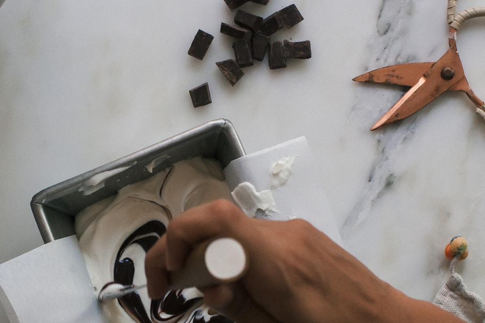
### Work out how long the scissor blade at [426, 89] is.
0.073 m.

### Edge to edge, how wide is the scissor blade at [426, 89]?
0.016 m.

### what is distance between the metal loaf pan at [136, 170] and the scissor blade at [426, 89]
0.205 m.

